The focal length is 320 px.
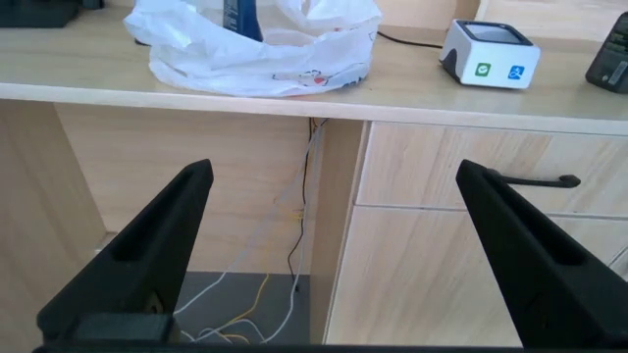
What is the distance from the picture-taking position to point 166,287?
0.090m

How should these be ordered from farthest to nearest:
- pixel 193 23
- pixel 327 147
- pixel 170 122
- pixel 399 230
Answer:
pixel 170 122 > pixel 327 147 > pixel 399 230 > pixel 193 23

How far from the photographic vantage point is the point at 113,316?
0.066 metres

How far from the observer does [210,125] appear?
3.019 ft

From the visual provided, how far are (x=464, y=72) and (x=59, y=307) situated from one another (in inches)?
19.43

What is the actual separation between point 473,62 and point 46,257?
115.4 cm

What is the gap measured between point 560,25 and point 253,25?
810 mm

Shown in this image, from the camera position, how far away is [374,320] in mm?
658

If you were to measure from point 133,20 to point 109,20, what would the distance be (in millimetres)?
472

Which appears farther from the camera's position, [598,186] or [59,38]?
[59,38]

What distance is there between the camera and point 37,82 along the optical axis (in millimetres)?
364

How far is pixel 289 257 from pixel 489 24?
99.0 centimetres

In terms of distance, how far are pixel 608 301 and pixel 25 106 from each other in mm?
1096

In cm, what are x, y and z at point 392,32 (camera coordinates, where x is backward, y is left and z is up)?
(-71.8, -18.3, 34.4)

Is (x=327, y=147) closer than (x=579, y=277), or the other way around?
(x=579, y=277)

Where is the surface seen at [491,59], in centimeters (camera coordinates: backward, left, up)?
(-43.1, -24.4, 17.1)

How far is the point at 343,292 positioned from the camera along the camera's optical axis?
599mm

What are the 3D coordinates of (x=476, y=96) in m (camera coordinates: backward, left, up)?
(-0.422, -0.219, 0.117)

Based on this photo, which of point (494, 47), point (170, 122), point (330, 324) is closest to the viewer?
point (494, 47)

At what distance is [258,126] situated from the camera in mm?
919

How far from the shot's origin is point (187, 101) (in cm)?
36.4

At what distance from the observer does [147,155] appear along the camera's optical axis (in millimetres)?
988

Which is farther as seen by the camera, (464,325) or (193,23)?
(464,325)
